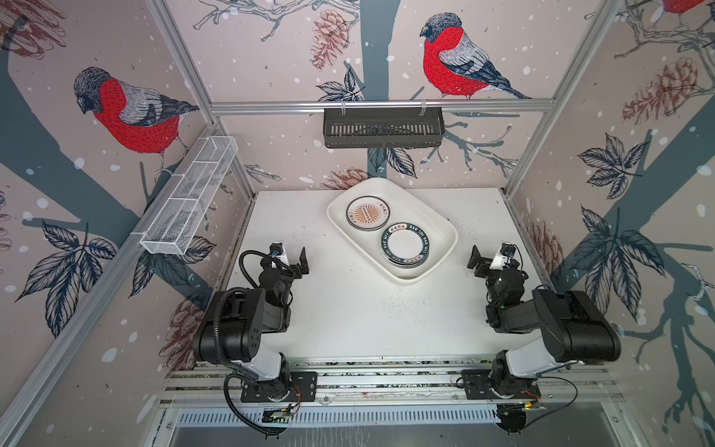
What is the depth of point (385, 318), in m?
0.877
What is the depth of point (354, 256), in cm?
101.0
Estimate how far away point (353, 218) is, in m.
1.110
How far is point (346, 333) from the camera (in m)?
0.847
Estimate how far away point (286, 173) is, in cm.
120.7
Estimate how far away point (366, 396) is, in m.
0.736
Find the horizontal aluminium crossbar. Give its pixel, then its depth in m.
(322, 108), 0.920 m
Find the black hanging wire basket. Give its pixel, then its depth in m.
(344, 127), 0.957 m
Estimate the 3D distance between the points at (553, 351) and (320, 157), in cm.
97.3
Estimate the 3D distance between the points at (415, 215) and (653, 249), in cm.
66.9
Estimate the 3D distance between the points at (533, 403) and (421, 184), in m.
0.852
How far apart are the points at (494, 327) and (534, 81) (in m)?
0.790
